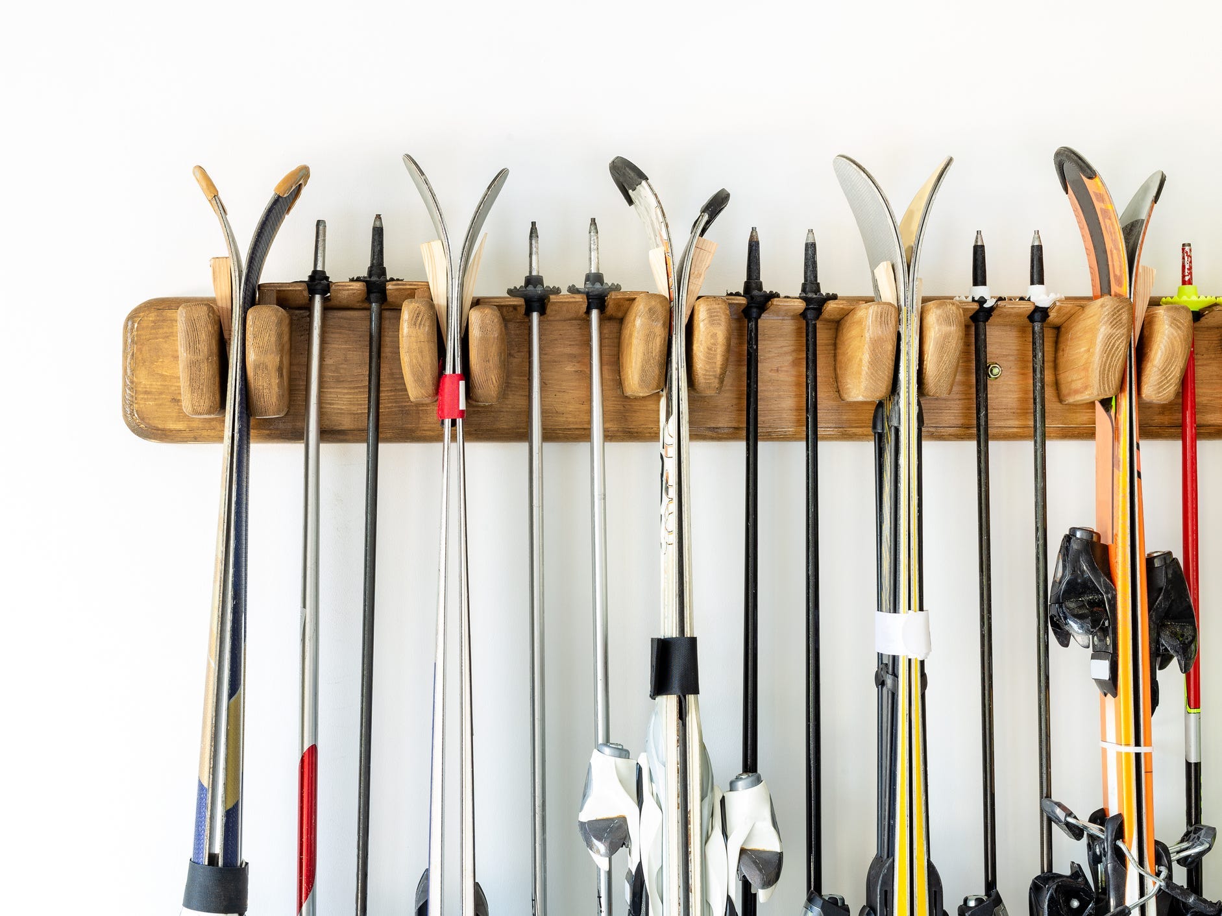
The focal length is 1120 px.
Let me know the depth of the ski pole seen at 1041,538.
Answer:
About 119.8 cm from the camera.
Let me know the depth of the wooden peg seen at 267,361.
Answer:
About 112.3 cm from the camera.
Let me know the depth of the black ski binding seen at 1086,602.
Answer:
About 117.8 cm from the camera.
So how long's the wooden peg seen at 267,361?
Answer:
Around 11.2 cm long.
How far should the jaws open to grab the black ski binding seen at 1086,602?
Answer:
I'd estimate 7.0 cm.
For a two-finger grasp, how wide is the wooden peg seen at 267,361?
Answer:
Probably around 4.2 cm.
